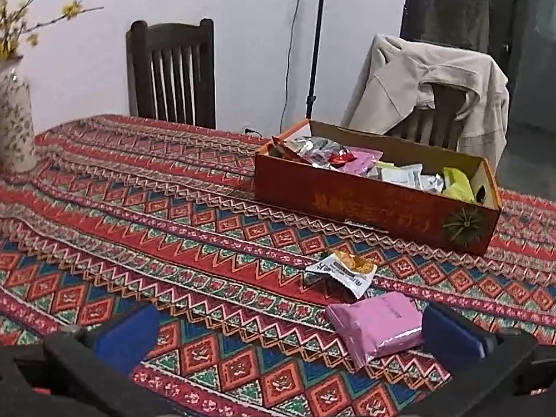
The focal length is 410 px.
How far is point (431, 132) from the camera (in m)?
1.345
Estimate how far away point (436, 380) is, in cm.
30.2
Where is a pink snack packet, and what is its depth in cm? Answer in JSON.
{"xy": [375, 326], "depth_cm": 33.0}
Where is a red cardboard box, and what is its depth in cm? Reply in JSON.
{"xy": [369, 209], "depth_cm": 52.1}
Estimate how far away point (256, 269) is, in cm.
42.5
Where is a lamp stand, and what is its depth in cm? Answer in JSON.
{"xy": [321, 3], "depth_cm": 174.5}
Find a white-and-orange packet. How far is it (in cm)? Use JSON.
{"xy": [347, 271], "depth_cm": 40.9}
